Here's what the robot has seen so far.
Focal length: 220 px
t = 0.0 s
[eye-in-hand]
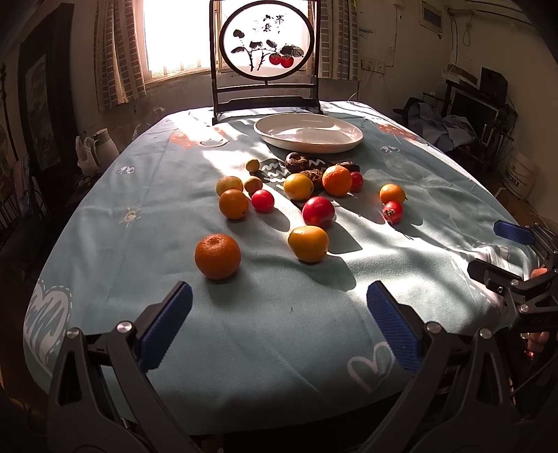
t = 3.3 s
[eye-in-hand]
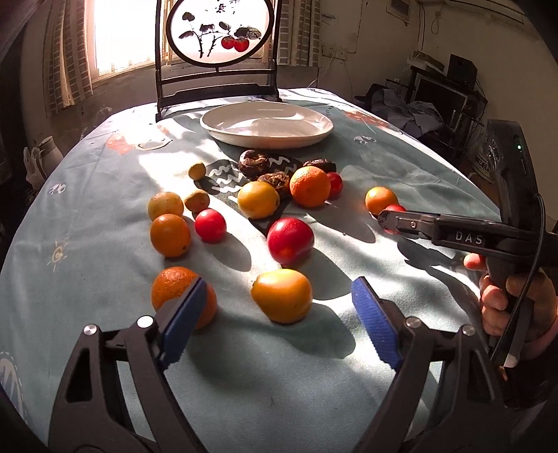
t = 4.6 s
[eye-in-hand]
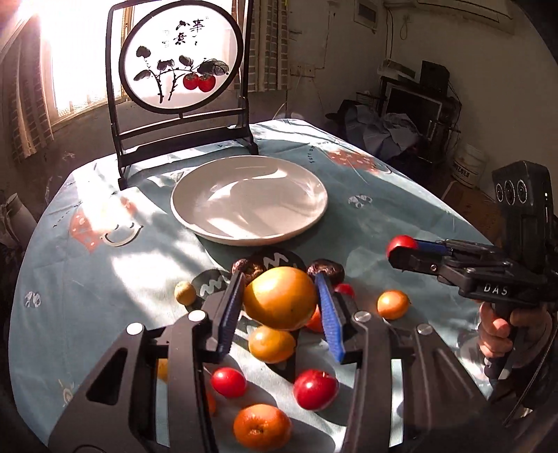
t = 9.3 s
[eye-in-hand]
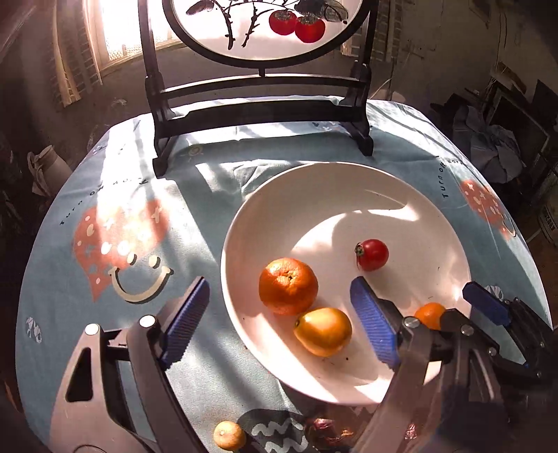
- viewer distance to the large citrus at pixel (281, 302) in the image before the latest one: 10.1 cm.
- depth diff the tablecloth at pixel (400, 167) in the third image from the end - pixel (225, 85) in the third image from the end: -20.2 cm.
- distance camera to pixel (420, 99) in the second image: 115.4 cm.
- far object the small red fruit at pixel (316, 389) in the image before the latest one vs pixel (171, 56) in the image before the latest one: Pixel (171, 56) in the image before the latest one.
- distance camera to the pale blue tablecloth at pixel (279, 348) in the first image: 14.3 cm.
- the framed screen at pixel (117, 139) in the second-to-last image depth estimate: 36.6 cm.
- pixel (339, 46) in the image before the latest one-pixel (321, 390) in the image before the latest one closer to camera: Pixel (321, 390) in the image before the latest one.
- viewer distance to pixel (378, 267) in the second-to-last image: 26.6 cm.
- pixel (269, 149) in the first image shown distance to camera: 43.4 cm.
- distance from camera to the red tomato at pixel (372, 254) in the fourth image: 17.9 cm.
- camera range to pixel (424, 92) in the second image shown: 109.1 cm.
